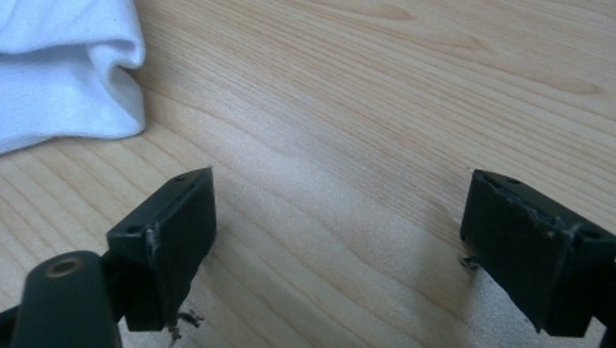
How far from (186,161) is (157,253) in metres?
0.060

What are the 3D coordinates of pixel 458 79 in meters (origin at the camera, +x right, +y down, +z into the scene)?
(0.065, -0.041, 0.135)

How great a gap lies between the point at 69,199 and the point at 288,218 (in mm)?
77

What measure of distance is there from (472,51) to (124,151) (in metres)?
0.154

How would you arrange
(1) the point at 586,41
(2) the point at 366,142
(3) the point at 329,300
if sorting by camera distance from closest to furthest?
(3) the point at 329,300 < (2) the point at 366,142 < (1) the point at 586,41

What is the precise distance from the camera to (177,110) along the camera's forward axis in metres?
0.127

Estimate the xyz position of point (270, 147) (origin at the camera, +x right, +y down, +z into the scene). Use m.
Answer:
(-0.014, -0.010, 0.118)

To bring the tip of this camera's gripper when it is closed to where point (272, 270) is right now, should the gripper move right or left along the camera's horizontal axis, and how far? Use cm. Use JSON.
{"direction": "left", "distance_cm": 2.0}

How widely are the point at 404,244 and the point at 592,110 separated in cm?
10.0

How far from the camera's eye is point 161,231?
0.062 m

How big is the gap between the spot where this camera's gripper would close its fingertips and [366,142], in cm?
2.4

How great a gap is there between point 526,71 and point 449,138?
0.055m

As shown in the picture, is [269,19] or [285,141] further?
[269,19]

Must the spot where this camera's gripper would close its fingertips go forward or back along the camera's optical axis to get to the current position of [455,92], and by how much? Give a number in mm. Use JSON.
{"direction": "forward", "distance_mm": 19}

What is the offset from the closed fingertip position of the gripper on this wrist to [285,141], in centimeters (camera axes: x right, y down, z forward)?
(-1.7, -1.9, 0.7)

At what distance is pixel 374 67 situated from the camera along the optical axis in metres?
0.138

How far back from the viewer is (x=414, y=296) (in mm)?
94

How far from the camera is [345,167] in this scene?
0.375 ft

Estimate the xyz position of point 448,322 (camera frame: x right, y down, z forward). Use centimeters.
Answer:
(4.0, 4.3, 9.0)

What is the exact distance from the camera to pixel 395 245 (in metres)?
0.101

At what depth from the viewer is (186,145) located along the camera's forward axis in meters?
0.119

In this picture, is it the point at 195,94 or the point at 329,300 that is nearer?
the point at 329,300

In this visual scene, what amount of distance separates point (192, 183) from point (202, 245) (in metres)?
0.017

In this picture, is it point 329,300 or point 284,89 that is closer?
point 329,300

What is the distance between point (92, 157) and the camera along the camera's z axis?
117mm

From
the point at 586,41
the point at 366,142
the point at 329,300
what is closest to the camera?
the point at 329,300

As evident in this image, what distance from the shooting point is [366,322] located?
0.090 meters
